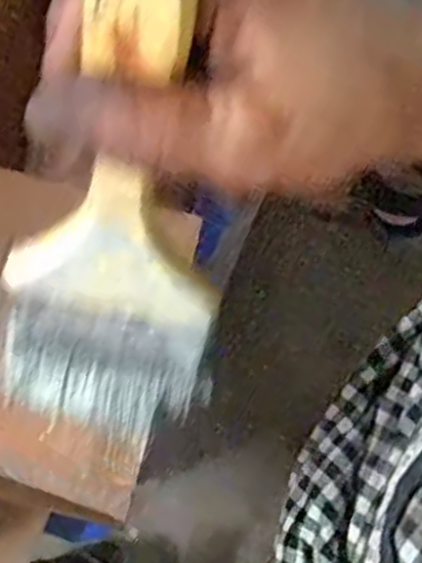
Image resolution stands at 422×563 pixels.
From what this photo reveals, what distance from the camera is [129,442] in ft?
0.94

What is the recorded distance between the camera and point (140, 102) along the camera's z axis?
18.0cm

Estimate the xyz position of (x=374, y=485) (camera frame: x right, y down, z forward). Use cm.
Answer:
(8.9, 11.2, 41.3)

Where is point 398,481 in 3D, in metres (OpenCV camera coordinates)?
(0.089, 0.097, 0.364)

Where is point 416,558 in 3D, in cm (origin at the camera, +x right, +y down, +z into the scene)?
(9.2, 12.5, 33.8)

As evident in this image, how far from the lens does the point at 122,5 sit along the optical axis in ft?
0.55

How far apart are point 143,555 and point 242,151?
2.433 feet

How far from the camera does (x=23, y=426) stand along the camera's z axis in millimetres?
286

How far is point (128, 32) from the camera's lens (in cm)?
17.2

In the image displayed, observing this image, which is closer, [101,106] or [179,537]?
[101,106]

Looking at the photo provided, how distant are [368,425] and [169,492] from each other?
47.1 centimetres

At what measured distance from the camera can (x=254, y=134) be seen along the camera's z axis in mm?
185

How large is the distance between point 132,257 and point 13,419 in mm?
96

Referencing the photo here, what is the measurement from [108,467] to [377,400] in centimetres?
19.9

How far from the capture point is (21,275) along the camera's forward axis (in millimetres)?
243

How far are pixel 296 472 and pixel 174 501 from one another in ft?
1.45

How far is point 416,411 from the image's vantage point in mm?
407

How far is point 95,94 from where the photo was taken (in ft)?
0.59
